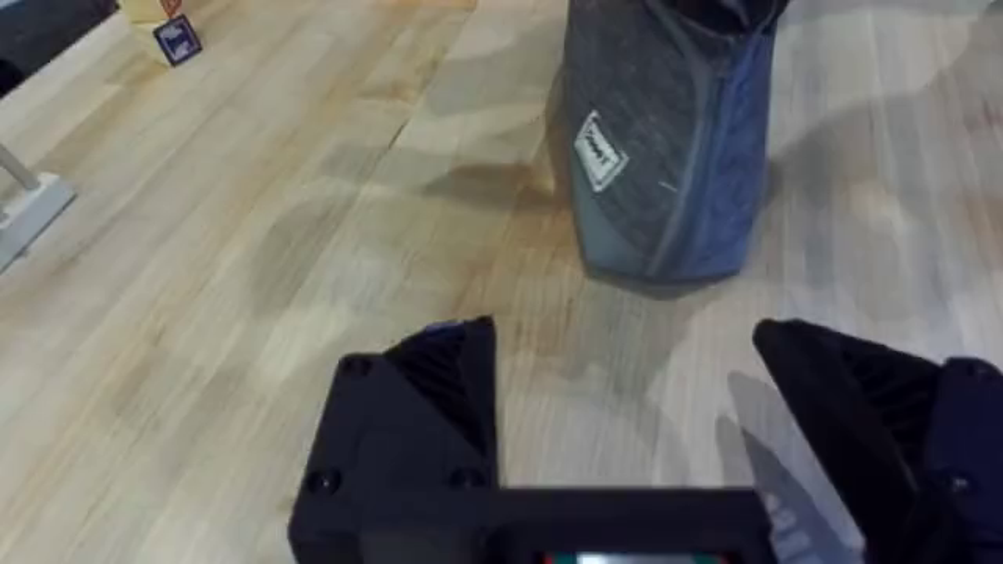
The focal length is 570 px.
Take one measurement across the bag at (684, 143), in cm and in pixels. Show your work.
Real size ~ 9.3 cm
Opposite edges: (562, 128), (766, 154)
Apparent size = sqrt((766 - 562)**2 + (154 - 128)**2) = 206 px
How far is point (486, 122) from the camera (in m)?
0.36
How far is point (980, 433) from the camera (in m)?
0.13
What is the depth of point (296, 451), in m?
0.23
